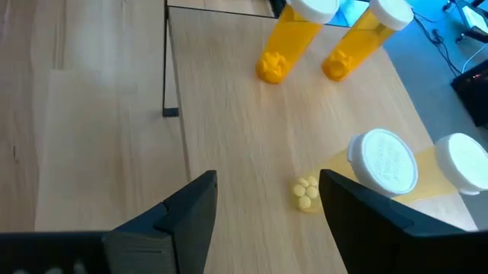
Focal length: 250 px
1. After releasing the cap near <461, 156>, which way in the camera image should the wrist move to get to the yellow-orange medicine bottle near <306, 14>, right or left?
left
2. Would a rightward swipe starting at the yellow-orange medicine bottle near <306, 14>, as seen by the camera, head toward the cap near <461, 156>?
yes
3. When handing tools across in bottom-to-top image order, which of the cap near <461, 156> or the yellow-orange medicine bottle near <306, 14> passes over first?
the cap
